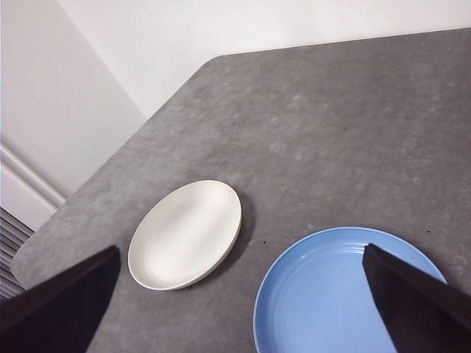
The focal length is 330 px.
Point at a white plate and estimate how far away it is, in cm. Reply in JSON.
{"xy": [185, 234], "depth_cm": 54.1}
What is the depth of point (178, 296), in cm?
46.7
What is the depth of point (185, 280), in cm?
46.8
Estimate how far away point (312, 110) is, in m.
0.63
